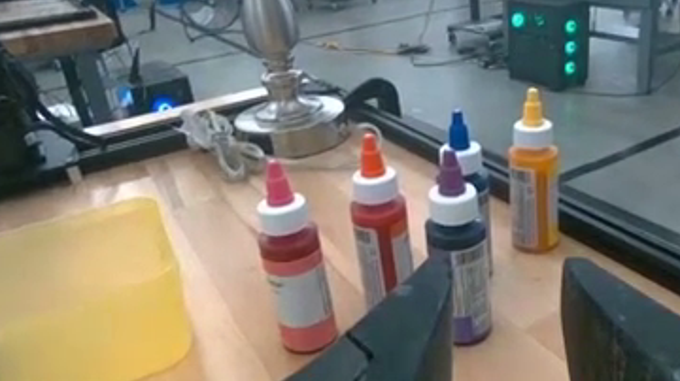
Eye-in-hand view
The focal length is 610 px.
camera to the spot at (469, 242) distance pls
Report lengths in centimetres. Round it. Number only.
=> 33
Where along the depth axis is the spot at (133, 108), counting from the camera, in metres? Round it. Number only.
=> 2.75
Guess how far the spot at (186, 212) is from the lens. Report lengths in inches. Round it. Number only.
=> 24
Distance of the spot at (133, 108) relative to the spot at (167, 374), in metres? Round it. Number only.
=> 2.52
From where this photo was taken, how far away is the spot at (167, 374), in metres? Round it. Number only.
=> 0.39
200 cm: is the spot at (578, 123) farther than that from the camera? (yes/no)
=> yes
